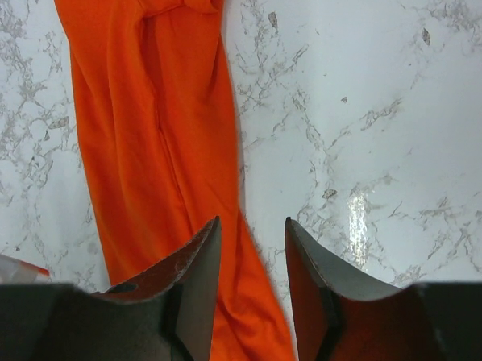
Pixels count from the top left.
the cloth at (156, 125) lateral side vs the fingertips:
Left.
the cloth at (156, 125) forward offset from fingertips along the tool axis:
6in.
